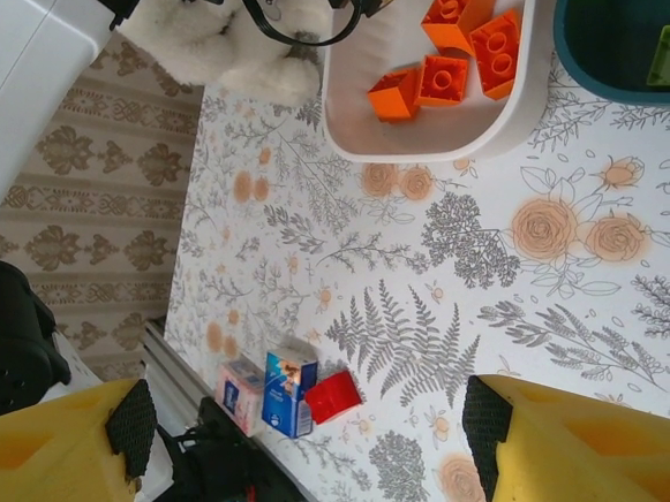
If the robot clears objects from left to right in the image, which does it pick first, the red lego near (332,396) or the block near (460,8)?

The red lego

After rotating the image a quarter turn to the left, would the block near (460,8) sit above or below the red lego near (332,396)?

Above

